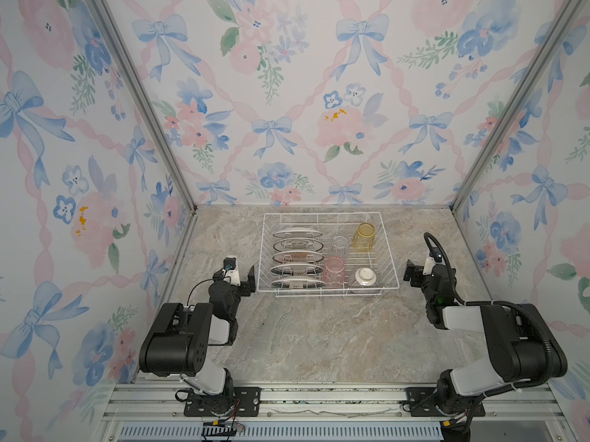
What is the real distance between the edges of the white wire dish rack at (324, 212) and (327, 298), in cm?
39.4
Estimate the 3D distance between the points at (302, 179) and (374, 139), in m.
0.33
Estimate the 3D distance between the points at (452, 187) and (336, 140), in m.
0.57
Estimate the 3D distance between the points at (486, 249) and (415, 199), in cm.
35.1
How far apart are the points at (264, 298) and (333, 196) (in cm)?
54.9
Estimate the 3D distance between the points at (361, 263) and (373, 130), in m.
0.49
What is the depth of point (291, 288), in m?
0.95
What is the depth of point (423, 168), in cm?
112.2
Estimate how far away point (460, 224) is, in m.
1.24
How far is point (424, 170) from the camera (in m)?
1.13
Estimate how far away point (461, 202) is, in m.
1.21
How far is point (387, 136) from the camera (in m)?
1.01
